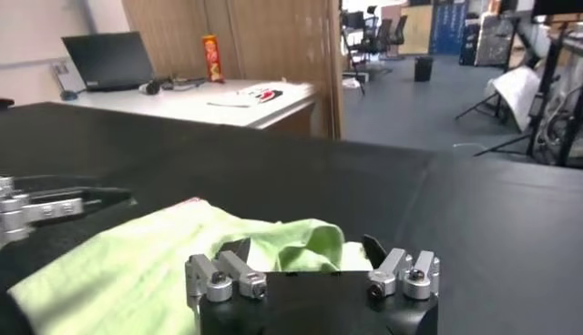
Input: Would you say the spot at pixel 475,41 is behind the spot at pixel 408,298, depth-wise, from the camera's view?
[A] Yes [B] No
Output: A
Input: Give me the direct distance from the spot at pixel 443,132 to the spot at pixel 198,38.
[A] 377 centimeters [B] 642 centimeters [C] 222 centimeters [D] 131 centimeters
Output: C
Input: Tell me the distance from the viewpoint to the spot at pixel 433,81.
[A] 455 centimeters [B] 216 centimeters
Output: A
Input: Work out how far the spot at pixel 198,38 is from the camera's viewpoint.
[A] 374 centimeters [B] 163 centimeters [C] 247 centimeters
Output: B
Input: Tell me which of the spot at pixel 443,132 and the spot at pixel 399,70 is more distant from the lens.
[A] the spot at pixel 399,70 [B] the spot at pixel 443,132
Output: A
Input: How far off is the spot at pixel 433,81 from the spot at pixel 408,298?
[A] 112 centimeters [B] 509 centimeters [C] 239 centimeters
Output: B
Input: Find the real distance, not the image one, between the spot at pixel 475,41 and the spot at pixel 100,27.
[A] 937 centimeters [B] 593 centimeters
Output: B
